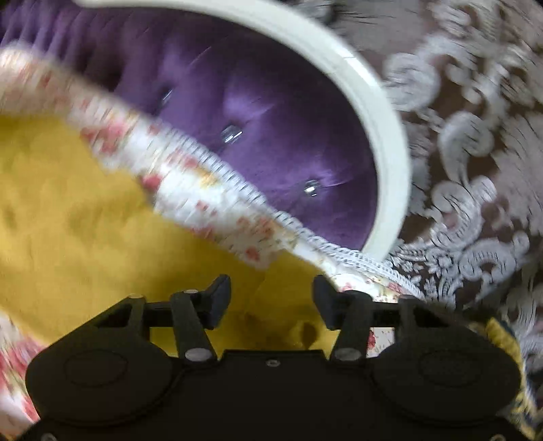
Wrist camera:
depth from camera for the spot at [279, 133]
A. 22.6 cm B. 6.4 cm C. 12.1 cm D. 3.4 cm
A. 22.6 cm
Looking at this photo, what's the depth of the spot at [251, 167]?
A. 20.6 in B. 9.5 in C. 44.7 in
B. 9.5 in
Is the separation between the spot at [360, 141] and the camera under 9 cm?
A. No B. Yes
A. No
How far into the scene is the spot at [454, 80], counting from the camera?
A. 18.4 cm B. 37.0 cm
A. 18.4 cm
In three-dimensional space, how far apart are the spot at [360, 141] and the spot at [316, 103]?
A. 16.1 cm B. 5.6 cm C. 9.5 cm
B. 5.6 cm
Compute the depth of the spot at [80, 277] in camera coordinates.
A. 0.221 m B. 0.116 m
B. 0.116 m
